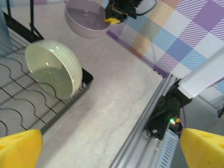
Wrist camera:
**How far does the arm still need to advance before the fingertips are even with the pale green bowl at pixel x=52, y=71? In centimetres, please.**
approximately 32.0 cm

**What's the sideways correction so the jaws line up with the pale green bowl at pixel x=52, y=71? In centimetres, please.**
left: 17.3 cm

